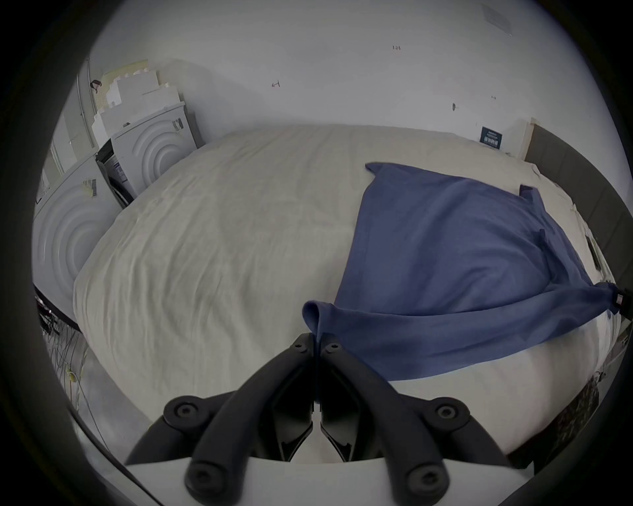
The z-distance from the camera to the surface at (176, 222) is 0.332 m.
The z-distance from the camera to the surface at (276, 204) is 0.324 m.
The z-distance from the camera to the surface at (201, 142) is 1.036 m.
